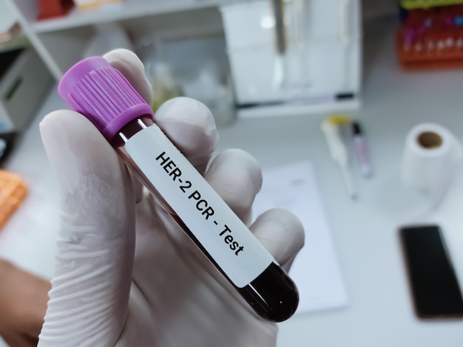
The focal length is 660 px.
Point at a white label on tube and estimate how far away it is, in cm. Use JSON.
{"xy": [199, 207], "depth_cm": 15.6}
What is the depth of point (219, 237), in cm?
15.6
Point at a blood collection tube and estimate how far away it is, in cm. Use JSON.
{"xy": [178, 185], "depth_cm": 15.6}
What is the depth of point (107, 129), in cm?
16.0
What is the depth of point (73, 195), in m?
0.161
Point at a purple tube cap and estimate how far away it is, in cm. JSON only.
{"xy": [102, 95], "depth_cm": 15.7}
